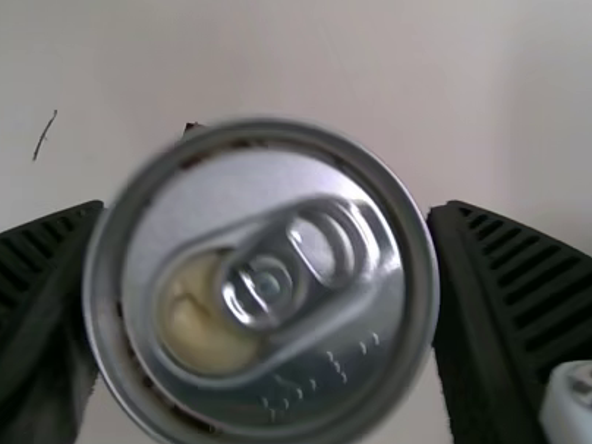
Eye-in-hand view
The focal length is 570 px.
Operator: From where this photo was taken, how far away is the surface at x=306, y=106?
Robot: It's 245 millimetres away.
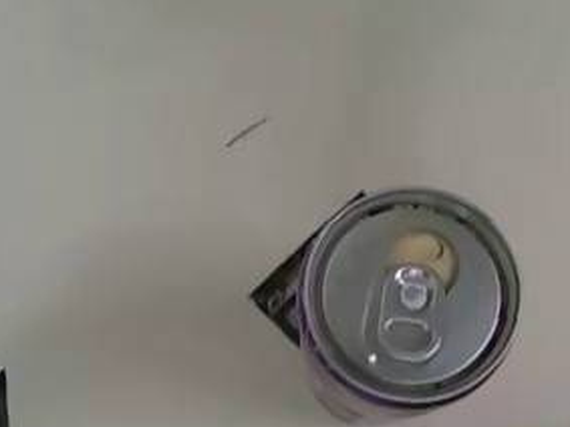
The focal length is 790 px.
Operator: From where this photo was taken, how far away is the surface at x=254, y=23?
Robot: It's 384 millimetres away.
